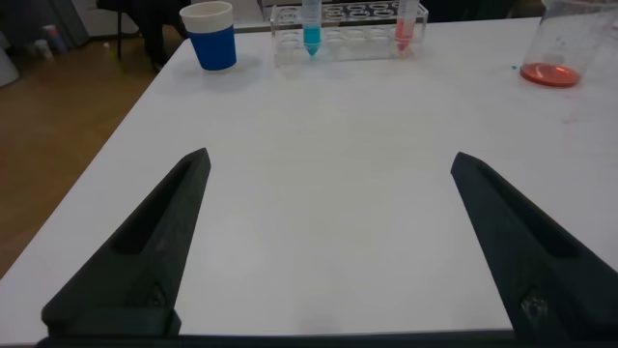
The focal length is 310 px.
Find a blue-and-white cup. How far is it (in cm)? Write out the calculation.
Location: (207, 35)
Opposite edges: (190, 38), (233, 34)
Size in pixels = √((233 - 190)² + (38 - 34)²) = 43 px
Real size ≈ 6.3 cm
Distance from the camera = focal length × real size / size in pixels = 310 × 6.3 / 43 = 45.4 cm
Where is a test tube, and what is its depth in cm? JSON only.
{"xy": [312, 46], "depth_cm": 49.9}
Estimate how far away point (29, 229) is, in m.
1.208
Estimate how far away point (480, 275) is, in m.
0.233
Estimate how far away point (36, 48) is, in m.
2.477
